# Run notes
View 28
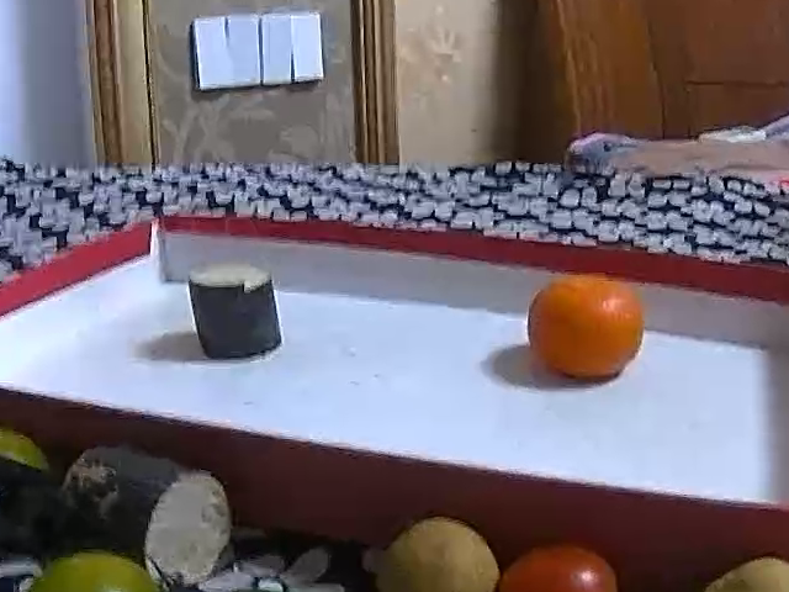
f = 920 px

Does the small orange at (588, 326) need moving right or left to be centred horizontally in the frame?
Left
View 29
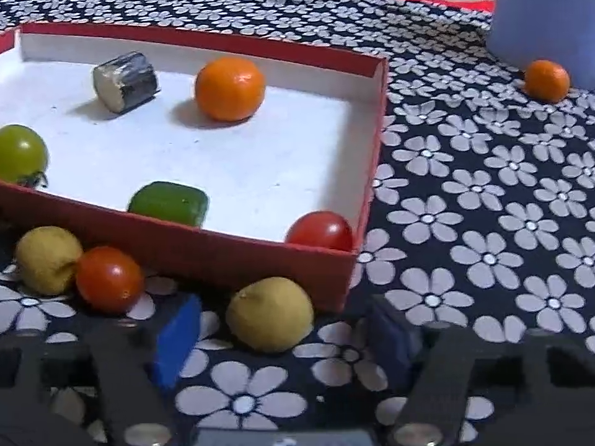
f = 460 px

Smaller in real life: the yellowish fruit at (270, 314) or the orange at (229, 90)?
The yellowish fruit
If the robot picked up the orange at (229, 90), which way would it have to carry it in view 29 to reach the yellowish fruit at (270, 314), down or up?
Down
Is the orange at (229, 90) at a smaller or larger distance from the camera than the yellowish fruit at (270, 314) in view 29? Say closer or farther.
Farther
